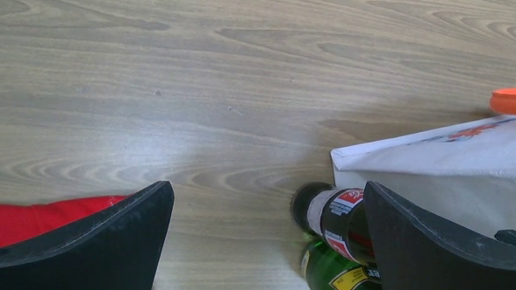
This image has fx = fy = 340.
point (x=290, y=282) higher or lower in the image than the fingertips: Lower.
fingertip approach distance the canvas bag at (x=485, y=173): 3.5 cm.
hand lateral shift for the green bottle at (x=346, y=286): 6.2 cm right.
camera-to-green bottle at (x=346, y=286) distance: 29.2 cm.
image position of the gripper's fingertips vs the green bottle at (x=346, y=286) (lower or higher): Higher.
